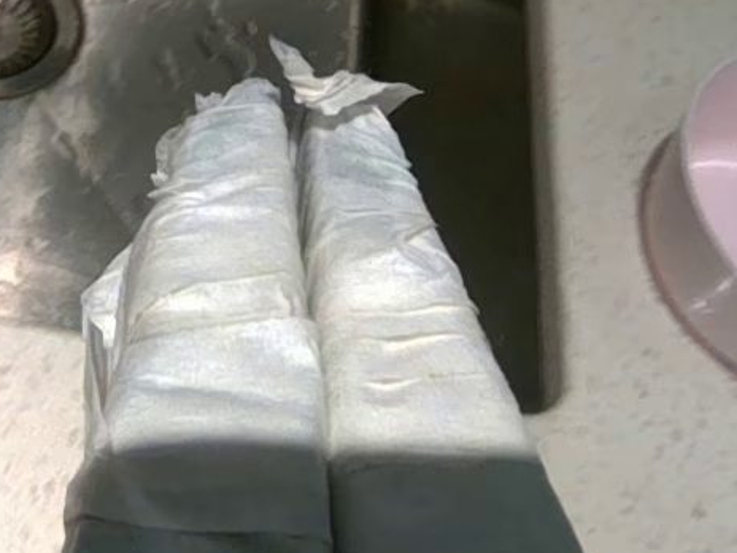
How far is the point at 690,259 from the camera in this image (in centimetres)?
33.5

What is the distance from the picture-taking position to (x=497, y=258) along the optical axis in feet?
1.287

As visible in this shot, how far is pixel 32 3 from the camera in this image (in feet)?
1.987

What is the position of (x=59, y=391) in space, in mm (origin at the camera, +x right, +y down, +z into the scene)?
(-87, 32, 279)

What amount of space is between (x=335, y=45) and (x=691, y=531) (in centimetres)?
42.1

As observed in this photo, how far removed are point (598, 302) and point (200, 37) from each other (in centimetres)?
37.1

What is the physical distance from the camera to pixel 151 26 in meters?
0.625

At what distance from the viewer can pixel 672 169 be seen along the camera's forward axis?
1.104 ft

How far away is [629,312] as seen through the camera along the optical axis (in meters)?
0.351

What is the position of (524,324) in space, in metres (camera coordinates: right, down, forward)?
(0.050, 0.015, 0.361)

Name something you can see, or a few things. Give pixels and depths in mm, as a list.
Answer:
- worktop (659, 499): 323 mm

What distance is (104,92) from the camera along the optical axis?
59.4cm

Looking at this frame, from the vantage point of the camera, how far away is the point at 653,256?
1.181 ft

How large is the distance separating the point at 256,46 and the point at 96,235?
17.2 centimetres

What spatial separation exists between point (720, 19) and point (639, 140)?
8.1 cm
